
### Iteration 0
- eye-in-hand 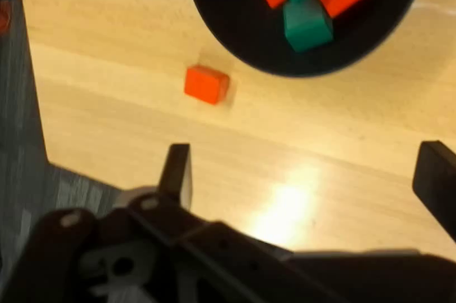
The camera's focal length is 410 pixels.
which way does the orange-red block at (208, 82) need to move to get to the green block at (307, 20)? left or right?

right

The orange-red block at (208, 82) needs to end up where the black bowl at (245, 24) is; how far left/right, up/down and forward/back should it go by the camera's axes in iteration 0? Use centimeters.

3.6 to the right / 3.7 up / 6.6 back


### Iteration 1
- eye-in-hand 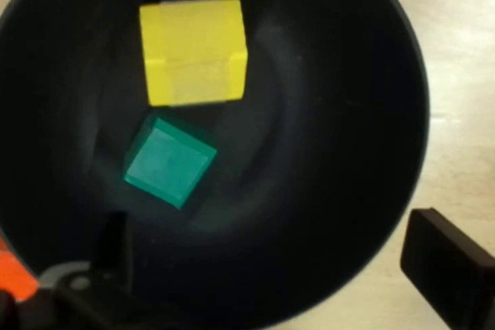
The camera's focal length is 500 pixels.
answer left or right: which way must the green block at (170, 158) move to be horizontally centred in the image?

right

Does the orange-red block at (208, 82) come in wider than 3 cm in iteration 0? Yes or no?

Yes.

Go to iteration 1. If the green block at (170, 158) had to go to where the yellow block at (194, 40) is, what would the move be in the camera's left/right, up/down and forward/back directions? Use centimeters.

1.1 to the right / 4.3 up / 3.0 back

